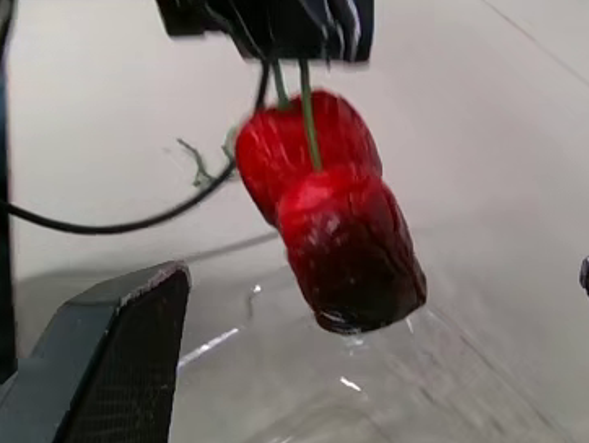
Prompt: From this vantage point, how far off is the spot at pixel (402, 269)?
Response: approximately 9.8 cm

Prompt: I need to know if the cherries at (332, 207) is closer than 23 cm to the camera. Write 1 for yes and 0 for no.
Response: 1

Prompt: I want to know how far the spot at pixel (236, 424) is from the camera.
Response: approximately 28.9 cm

